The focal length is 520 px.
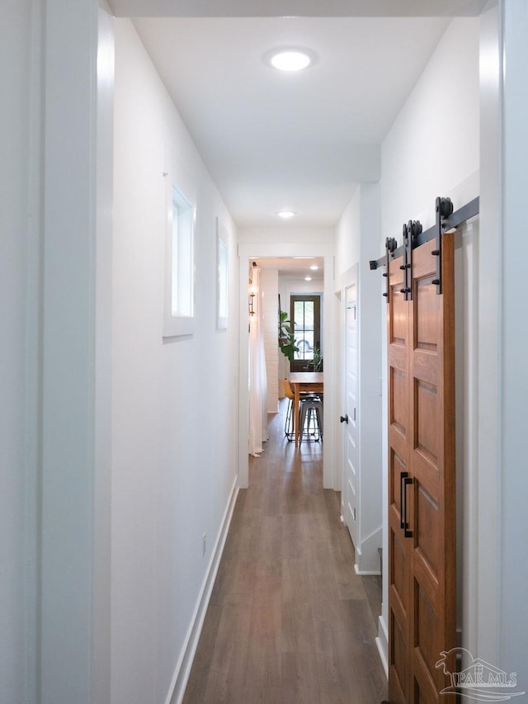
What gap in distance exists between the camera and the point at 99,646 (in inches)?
39.4

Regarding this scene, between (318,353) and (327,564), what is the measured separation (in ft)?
25.4

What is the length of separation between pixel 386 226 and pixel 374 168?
78cm

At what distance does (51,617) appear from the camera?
964mm

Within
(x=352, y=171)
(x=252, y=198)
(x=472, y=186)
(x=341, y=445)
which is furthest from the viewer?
(x=341, y=445)

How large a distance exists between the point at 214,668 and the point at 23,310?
2171 millimetres

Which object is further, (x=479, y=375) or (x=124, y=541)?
(x=124, y=541)

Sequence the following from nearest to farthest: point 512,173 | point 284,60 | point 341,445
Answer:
point 512,173 < point 284,60 < point 341,445

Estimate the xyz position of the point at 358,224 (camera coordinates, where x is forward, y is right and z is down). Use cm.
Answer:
(356, 65, -88)

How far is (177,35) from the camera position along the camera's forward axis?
166 centimetres

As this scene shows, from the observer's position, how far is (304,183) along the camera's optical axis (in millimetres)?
3504

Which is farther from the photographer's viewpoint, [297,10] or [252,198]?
[252,198]

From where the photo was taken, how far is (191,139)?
263 centimetres

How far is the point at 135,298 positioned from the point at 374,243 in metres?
2.30

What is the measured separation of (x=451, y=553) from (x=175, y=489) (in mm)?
1171

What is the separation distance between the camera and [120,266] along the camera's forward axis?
1430 mm

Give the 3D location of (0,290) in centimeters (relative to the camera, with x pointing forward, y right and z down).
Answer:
(91, -46, -11)

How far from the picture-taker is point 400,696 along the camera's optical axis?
79.3 inches

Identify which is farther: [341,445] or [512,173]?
[341,445]

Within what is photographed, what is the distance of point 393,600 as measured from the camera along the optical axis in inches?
84.6

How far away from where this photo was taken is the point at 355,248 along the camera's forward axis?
12.3ft

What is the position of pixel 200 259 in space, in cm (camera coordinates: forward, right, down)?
(293, -36, -52)

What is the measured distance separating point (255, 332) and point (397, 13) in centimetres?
586
